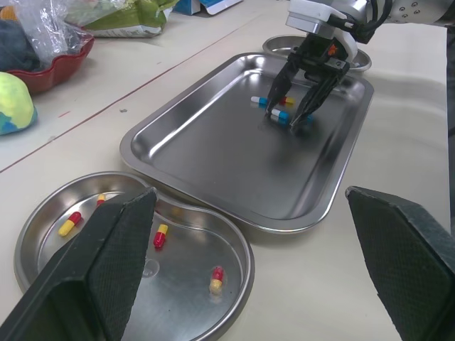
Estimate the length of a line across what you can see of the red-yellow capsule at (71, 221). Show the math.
True size ≈ 2.2 cm
Edges: (59, 234), (79, 213)
Apparent size = √((79 - 59)² + (234 - 213)²) = 29 px
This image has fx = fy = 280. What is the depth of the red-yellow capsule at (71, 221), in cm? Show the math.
Depth = focal length × true size / apparent size = 280 × 2.2 / 29 = 21.2 cm
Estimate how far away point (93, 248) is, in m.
0.061
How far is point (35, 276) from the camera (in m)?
0.185
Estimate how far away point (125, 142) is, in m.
0.275
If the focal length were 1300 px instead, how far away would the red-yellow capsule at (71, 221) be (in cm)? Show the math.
Depth = focal length × true size / apparent size = 1300 × 2.2 / 29 = 98.6 cm
